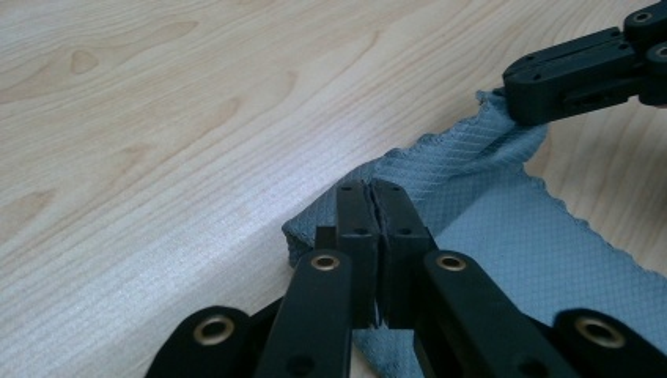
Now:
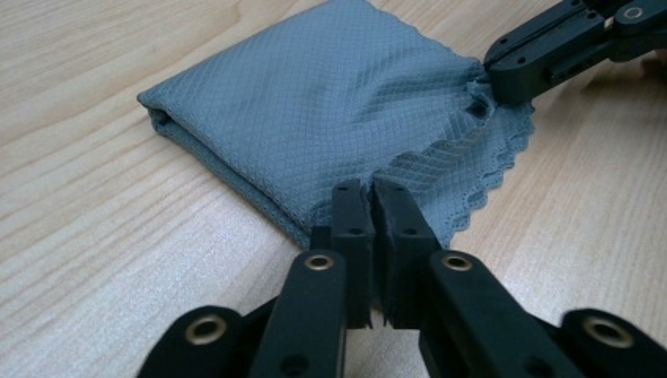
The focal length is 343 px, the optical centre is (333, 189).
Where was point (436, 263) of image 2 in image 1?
on the gripper
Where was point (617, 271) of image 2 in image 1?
out of view
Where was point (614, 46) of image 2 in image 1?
moved
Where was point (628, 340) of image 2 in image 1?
on the gripper
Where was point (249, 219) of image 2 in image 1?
out of view
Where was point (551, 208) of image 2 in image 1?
out of view
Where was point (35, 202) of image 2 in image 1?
out of view
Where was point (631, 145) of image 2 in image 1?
out of view
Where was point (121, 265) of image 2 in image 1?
out of view
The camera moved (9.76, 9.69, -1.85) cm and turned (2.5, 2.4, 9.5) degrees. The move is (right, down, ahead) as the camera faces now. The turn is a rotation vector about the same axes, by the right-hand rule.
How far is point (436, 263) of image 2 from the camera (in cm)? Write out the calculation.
Same point in image 1: it moves with the camera, so can't triangulate
Depth ≈ 6.7 cm
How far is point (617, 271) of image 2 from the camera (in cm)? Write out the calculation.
Same point in image 1: out of view, so can't triangulate
Depth ≈ 12.2 cm
